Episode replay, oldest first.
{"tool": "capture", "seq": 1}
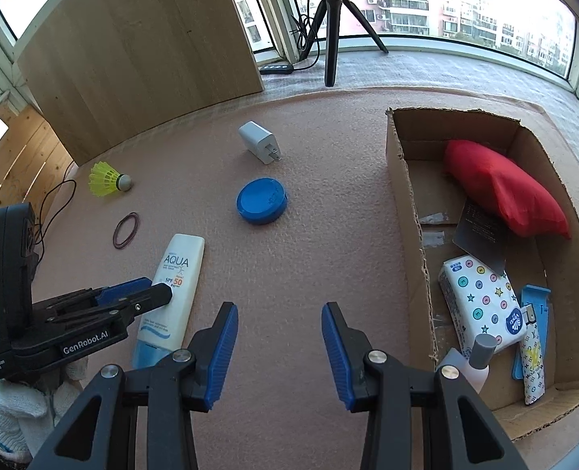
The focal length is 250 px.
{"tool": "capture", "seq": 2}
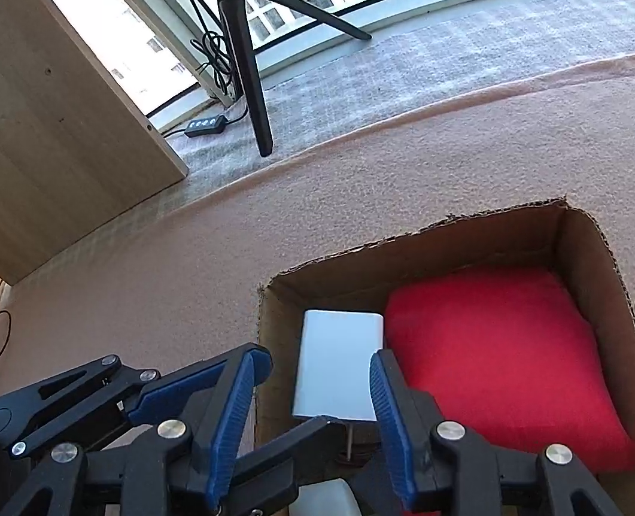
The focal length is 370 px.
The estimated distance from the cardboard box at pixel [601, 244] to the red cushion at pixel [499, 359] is 0.068 metres.
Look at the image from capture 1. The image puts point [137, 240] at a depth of 0.274 metres.
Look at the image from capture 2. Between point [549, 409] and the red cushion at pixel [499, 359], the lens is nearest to point [549, 409].
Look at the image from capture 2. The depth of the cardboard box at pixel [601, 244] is 0.124 metres.
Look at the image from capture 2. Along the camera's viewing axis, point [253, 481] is 0.087 metres out.
